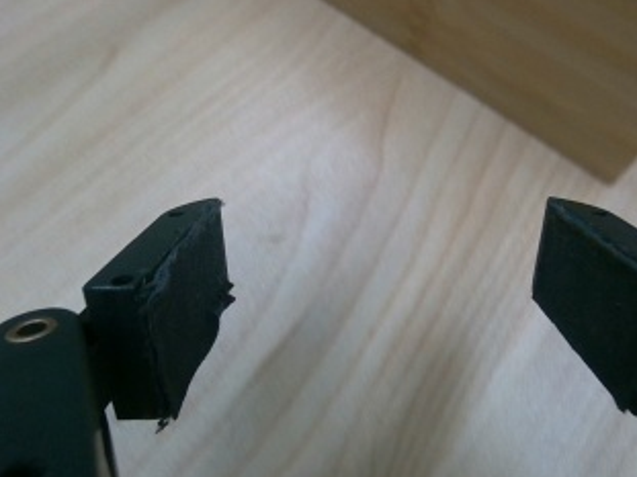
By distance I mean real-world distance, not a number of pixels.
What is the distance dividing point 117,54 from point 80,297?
100 millimetres

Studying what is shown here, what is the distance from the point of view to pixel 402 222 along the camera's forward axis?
0.459 feet

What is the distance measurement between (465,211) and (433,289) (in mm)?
30

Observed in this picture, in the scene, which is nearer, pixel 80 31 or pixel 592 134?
pixel 592 134

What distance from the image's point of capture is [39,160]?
155 millimetres

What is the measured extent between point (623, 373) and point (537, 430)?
0.061m

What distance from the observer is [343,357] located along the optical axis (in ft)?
0.399

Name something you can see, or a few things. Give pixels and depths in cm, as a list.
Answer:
- wooden box [574, 70]: 12.6 cm

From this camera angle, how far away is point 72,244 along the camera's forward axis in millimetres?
140

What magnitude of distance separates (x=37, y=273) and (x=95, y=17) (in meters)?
0.114

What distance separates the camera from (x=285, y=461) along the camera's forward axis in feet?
0.362

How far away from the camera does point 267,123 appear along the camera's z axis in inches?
6.29

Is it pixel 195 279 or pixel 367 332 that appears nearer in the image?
pixel 195 279

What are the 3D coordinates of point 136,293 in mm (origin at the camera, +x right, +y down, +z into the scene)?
(-25, 8, 64)

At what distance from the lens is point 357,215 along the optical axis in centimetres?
14.2

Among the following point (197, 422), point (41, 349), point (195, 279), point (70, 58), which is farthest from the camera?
point (70, 58)

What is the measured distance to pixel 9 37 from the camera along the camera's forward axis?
7.23 inches

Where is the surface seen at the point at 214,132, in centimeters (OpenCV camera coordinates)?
(-3.6, -3.7, 15.9)
